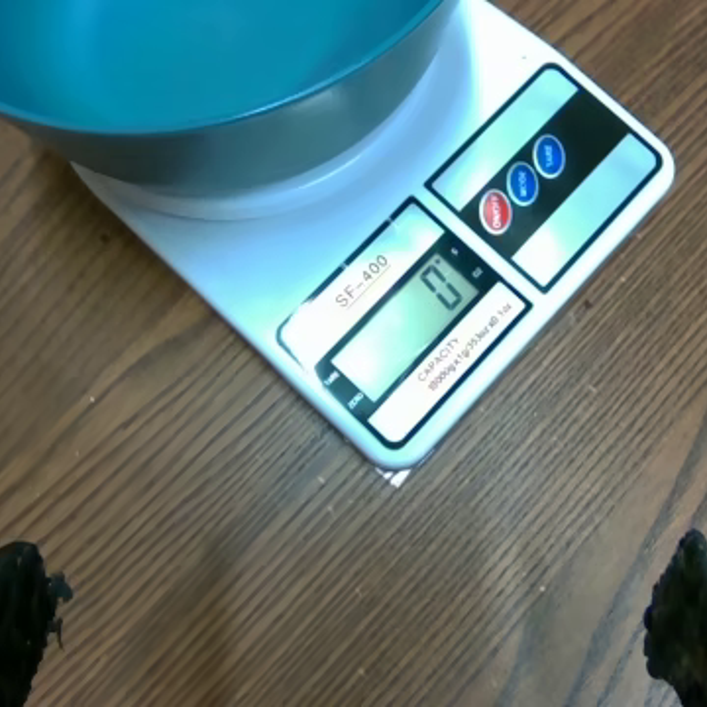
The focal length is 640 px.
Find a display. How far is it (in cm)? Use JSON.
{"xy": [436, 293], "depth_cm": 21.2}
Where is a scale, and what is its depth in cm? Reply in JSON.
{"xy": [389, 268], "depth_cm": 21.3}
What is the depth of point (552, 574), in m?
0.20
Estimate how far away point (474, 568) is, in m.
0.21
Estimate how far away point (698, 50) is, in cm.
25.0
